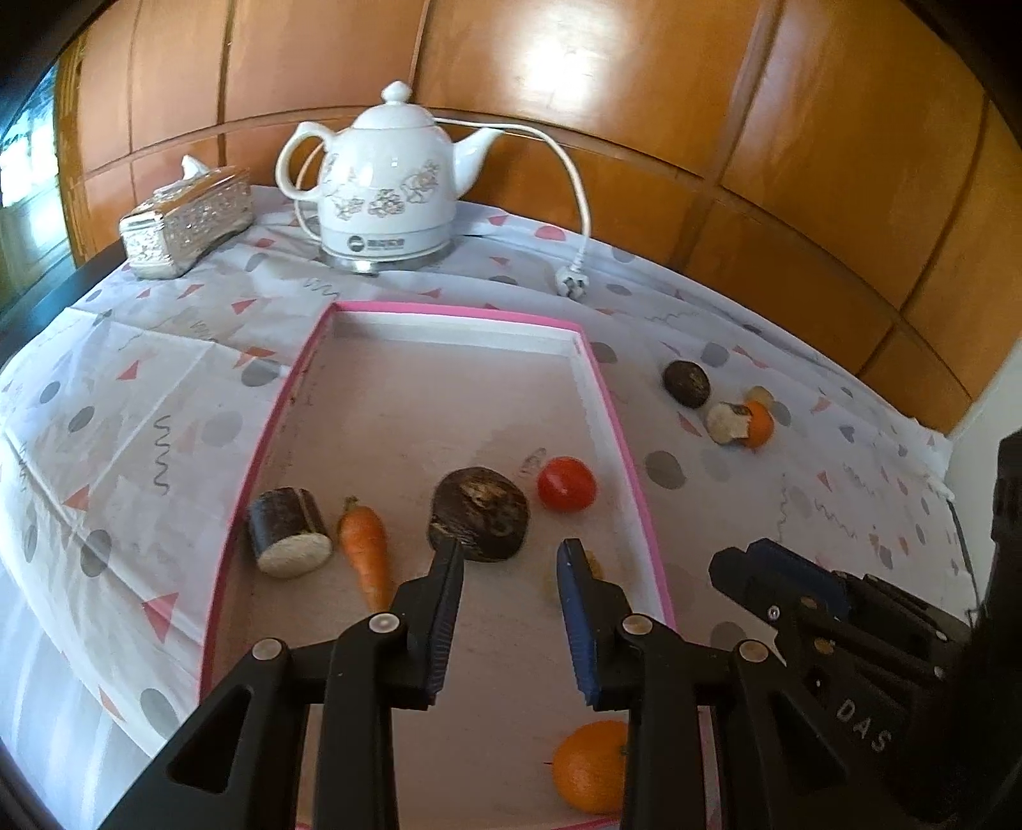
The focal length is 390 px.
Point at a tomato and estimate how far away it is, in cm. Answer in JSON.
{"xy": [566, 482], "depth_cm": 19.0}
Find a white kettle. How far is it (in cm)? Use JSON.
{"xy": [391, 174], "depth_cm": 27.6}
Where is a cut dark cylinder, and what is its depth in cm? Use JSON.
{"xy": [289, 537], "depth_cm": 13.2}
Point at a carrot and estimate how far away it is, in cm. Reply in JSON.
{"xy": [359, 528], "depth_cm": 15.7}
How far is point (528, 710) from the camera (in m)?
0.137
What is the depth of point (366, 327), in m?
0.262
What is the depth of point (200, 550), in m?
0.147
